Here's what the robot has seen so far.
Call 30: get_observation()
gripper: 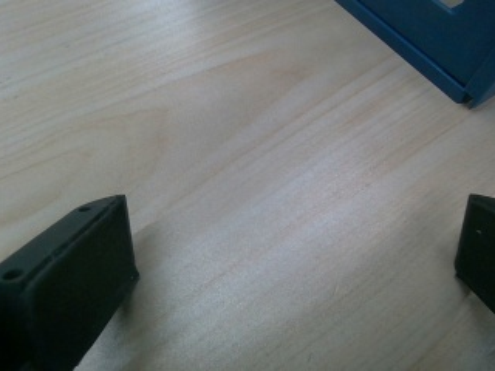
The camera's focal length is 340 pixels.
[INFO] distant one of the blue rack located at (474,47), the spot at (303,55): spot at (303,55)
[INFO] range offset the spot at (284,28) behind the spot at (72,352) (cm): 8
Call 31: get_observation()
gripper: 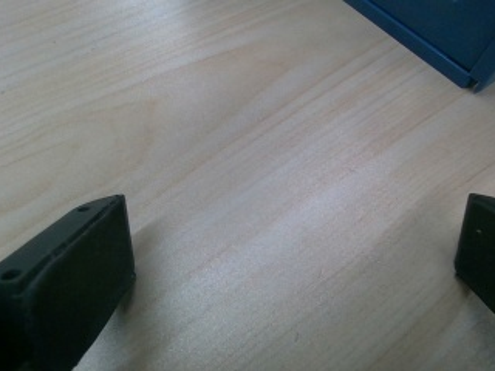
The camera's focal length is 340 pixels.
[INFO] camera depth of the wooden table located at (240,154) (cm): 12
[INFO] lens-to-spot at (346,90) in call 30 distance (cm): 13
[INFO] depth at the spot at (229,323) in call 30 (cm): 9
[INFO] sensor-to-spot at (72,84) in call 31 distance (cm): 13
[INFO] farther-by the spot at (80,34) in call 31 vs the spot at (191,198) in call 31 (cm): 4
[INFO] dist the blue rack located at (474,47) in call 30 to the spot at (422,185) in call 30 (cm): 5
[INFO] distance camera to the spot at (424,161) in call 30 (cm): 11
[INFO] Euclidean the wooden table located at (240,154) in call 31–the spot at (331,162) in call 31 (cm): 3
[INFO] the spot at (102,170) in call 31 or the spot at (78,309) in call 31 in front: spot at (78,309) in call 31
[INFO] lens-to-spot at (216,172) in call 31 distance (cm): 11
